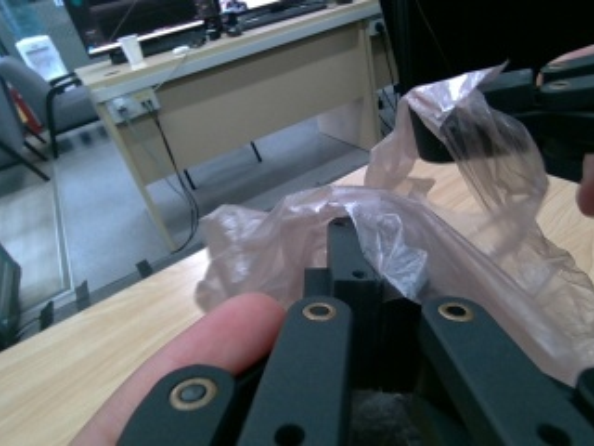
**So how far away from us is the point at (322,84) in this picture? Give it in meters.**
1.878 meters

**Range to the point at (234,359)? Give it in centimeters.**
7.2 centimeters

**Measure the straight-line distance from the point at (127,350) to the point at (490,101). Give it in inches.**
17.2 inches

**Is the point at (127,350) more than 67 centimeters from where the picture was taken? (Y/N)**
N

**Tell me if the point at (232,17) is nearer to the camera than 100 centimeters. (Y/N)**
N

